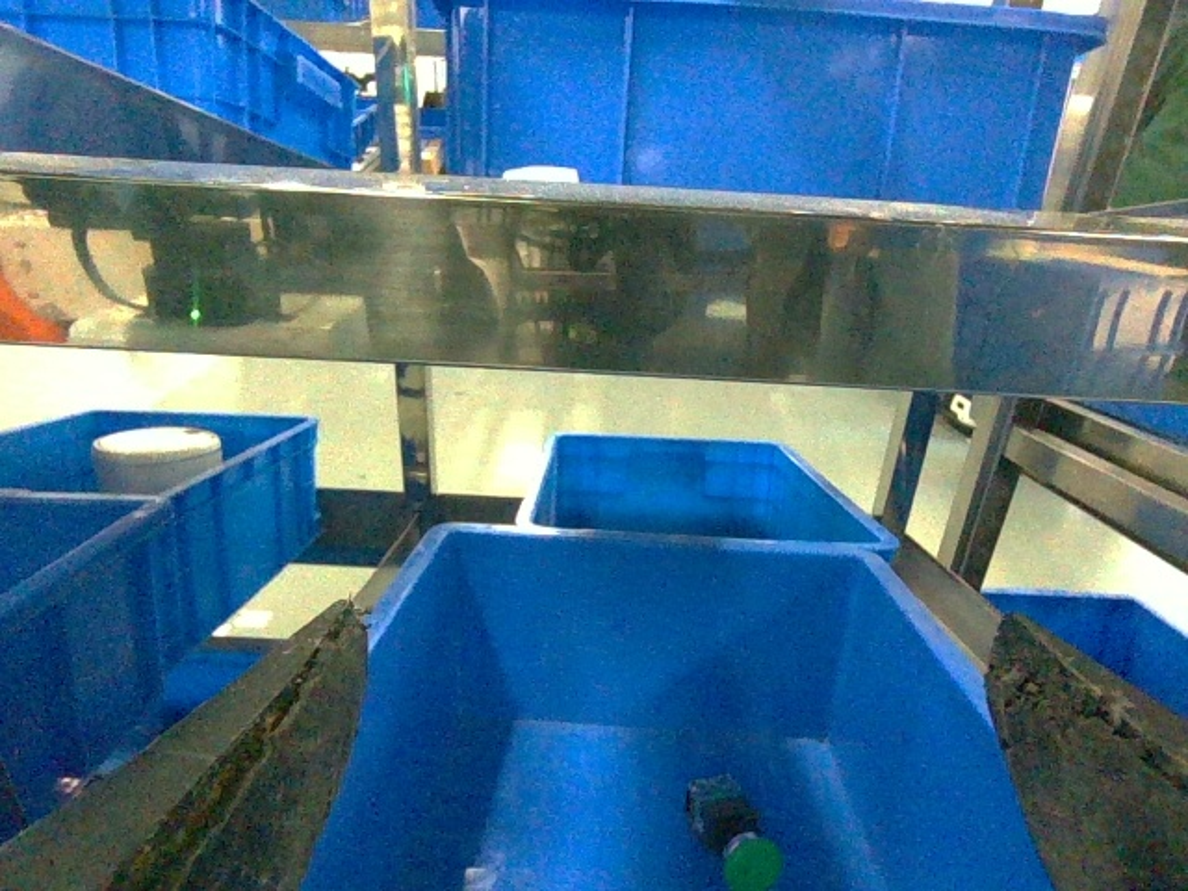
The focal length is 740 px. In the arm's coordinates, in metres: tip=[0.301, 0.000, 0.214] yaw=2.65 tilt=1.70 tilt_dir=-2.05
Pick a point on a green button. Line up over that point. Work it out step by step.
Green button: pixel (734, 841)
Going straight down, the gripper lands: below the image
Error right in the image ~ 0.083 m
Error up in the image ~ 0.251 m
Image right, in the arm's axes = (cos(yaw), sin(yaw)) = (cos(2.65), sin(2.65)) = (-0.882, 0.472)
Image up, in the arm's axes = (-sin(yaw), cos(yaw)) = (-0.472, -0.882)
Move = error right * image right + error up * image up = 0.083 * (-0.882, 0.472) + 0.251 * (-0.472, -0.882) = (-0.192, -0.182) m
Goal = tip + move = (0.301, 0.000) + (-0.192, -0.182) = (0.109, -0.182) m
Distance to move = sqrt((-0.192)**2 + (-0.182)**2) = 0.265 m
Lined up before the move (within 0.02 m)? 0.265 >= 0.02, so no
